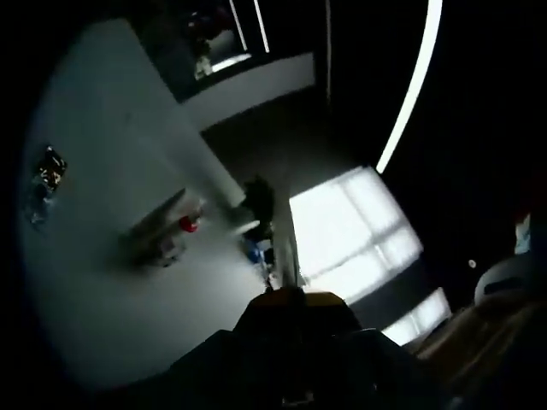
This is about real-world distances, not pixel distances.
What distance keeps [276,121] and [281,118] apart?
13.3 centimetres

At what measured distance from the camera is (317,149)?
9.608 ft

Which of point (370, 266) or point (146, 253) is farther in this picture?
point (370, 266)

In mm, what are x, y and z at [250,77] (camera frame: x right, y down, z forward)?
(-587, -1939, 2075)

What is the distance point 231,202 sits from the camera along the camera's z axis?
1173 mm

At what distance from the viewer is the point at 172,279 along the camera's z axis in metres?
0.312

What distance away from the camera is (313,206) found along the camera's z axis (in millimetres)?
2633

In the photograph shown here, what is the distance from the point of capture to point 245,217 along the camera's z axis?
107.8 cm

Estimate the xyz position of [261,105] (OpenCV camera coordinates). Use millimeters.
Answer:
(-606, -2118, 3194)

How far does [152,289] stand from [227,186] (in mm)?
1089

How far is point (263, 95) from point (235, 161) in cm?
120.9

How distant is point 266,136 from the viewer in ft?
9.907

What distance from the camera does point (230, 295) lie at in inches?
20.97

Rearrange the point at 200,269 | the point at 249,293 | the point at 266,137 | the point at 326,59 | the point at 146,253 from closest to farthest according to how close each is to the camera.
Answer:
the point at 146,253 < the point at 200,269 < the point at 249,293 < the point at 326,59 < the point at 266,137

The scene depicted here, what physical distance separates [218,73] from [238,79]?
44.0 cm

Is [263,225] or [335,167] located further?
[335,167]

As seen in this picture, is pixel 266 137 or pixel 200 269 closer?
pixel 200 269

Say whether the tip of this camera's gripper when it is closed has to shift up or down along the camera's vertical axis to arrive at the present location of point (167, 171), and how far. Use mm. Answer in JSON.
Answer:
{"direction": "up", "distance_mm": 180}

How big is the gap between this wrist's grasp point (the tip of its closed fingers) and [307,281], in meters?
2.323

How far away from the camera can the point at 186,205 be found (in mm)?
243

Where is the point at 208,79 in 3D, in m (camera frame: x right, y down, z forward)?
(-1.242, -1.973, 2.004)

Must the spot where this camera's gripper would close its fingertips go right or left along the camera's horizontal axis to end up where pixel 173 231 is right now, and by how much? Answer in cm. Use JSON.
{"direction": "left", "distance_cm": 20.4}

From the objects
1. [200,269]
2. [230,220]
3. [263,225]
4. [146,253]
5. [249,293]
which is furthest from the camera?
[263,225]

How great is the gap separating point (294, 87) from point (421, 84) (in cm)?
201.6

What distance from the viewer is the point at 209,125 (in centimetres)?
251.5

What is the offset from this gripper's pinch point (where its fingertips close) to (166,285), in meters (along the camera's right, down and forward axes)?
(-0.253, 0.104, 0.159)

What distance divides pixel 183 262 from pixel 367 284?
239.6 cm
